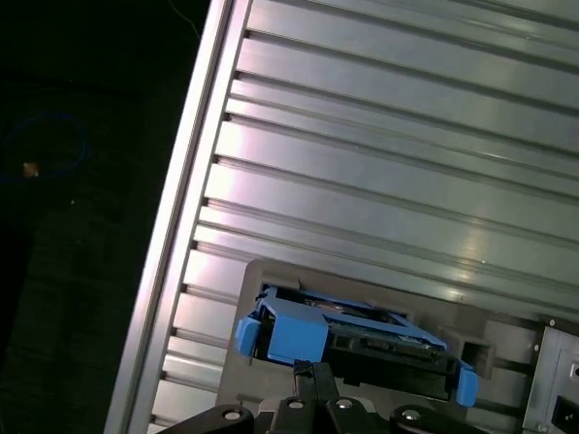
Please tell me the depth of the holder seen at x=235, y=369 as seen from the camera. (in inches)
Close to 13.0 inches.
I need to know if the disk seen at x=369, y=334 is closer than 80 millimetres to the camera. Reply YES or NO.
NO
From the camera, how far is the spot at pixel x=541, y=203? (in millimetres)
Depth: 349 millimetres.
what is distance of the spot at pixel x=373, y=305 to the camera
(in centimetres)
Roughly 32.2 centimetres.
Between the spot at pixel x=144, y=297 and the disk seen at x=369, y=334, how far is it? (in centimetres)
About 22.2 centimetres.
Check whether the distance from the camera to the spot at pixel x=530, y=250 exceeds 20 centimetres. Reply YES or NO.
YES
